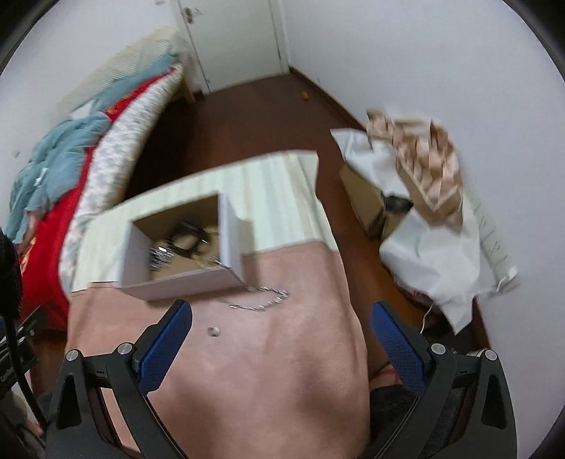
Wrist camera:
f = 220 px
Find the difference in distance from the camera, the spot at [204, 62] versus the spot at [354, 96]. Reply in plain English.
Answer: Just about 52.7cm.
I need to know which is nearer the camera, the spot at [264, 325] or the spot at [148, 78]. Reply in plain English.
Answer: Should be the spot at [264, 325].
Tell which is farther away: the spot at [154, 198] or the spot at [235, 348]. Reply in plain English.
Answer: That's the spot at [154, 198].
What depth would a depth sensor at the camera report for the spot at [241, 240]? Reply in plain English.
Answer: 33.1cm from the camera.
